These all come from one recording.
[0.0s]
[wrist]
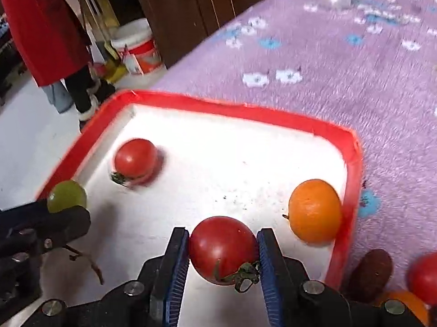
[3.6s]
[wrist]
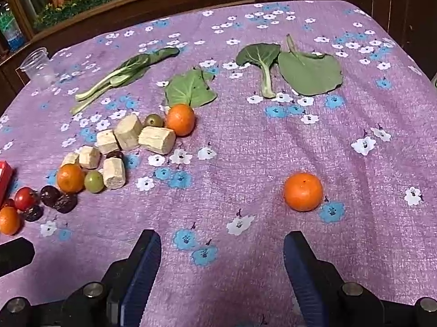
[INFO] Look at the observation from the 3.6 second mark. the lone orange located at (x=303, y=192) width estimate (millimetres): 35
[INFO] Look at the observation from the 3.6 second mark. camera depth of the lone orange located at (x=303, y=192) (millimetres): 224
